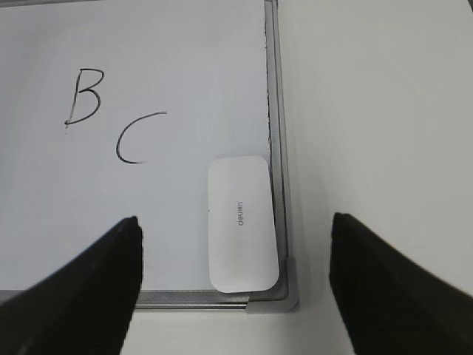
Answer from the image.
<question>How much approach distance remains between the fingertips and the eraser located at (242, 223), in m? Number only.</question>
<answer>0.191</answer>
<question>Lateral offset, tool tip to the eraser located at (242, 223), in m? Number only. Count right as positive.</question>
<answer>+0.011</answer>
